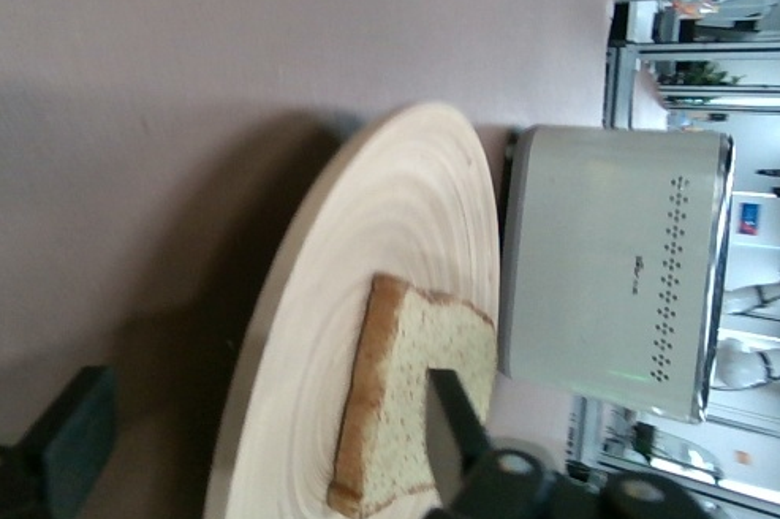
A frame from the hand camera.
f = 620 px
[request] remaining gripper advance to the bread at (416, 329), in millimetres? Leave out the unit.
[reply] 117
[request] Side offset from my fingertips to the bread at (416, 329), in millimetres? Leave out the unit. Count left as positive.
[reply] -61
